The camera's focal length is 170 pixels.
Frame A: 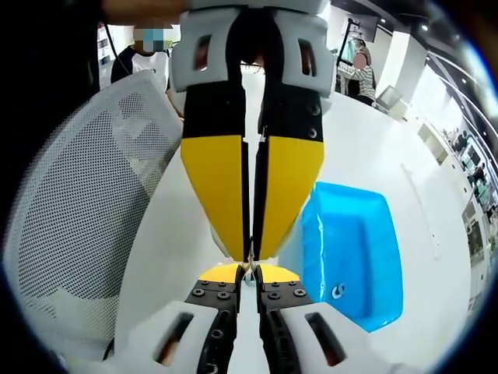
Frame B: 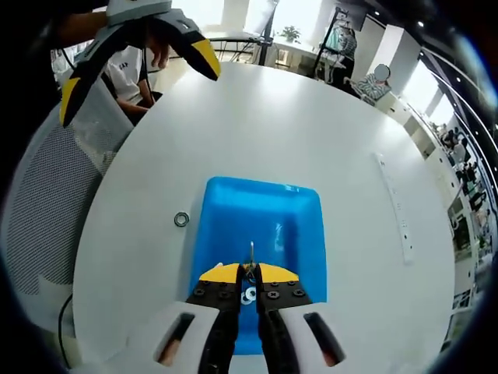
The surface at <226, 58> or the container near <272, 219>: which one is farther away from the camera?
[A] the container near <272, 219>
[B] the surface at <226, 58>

B

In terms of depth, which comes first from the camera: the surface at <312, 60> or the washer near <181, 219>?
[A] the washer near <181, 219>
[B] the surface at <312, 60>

A

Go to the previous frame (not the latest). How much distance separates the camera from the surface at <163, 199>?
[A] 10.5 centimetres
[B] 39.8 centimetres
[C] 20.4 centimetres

C

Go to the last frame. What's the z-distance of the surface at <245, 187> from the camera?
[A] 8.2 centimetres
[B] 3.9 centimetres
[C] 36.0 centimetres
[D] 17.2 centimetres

D

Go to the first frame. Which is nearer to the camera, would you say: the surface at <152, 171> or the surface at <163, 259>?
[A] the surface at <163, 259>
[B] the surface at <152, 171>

A

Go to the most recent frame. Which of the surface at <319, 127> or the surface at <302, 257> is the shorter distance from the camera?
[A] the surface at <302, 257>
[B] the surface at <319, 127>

A

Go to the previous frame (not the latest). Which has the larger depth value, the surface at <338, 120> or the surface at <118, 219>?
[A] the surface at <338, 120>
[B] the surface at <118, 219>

A

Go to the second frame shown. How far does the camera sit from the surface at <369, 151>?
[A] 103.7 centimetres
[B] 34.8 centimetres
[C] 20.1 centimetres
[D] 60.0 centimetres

B

